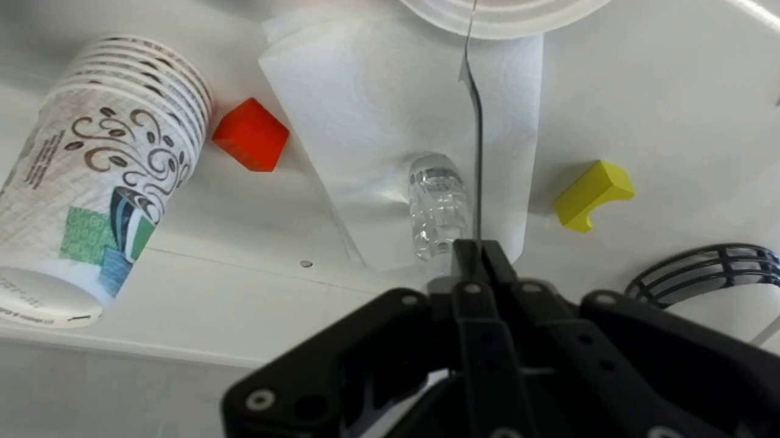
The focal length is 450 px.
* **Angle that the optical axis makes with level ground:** 40°
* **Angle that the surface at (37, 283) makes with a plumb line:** 82°
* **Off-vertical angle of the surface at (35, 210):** 8°
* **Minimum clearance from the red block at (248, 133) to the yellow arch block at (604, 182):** 25 cm
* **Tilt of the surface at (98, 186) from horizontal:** 84°
